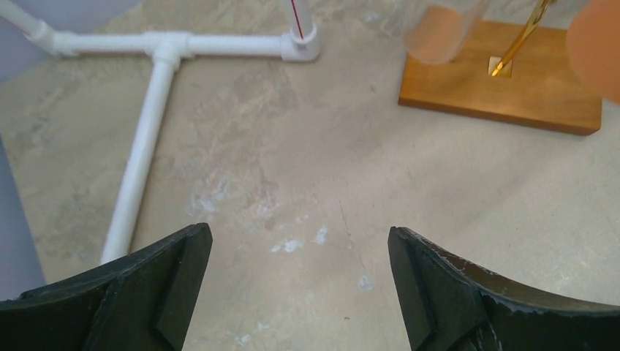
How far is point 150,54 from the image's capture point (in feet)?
1.386

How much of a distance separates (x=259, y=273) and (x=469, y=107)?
300 mm

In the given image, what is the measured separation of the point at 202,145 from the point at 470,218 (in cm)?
32.9

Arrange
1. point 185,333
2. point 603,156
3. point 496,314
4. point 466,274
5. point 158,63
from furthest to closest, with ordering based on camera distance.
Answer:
point 158,63
point 603,156
point 185,333
point 466,274
point 496,314

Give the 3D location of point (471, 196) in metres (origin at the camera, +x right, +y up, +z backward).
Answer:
(0.172, -0.020, -0.345)

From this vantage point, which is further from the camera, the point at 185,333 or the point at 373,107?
the point at 373,107

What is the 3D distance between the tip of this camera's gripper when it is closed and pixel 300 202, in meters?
0.219

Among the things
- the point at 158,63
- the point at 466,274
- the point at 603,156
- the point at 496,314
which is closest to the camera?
the point at 496,314

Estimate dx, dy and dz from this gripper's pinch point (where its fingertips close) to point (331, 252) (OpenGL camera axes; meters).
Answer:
(0.026, -0.058, -0.200)

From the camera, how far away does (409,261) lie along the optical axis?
0.117 m

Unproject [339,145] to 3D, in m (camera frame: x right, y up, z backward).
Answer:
(0.030, 0.040, -0.379)

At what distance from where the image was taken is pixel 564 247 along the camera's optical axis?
32.0 cm

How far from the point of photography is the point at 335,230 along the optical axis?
13.93 inches

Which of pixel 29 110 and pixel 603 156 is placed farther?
pixel 29 110

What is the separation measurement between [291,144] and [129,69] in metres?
0.267

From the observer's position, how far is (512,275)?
319 millimetres

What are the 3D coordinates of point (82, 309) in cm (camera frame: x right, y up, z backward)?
(-5.0, -2.8, -6.6)

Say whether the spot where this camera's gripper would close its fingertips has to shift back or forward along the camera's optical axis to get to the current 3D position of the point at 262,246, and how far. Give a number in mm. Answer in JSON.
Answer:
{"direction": "forward", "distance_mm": 210}

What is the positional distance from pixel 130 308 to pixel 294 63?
1.246ft

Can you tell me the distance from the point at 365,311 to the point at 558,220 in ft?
0.737

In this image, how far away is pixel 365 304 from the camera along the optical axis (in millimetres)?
330

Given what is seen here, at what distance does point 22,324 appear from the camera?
5.3 centimetres

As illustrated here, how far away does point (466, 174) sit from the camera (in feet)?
1.153

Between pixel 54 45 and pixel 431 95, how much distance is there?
0.515 m

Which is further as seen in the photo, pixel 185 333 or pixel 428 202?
pixel 428 202

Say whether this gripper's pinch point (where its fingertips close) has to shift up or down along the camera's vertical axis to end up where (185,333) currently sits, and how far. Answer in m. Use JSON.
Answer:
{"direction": "down", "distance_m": 0.036}

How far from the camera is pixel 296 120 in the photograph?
0.393 meters
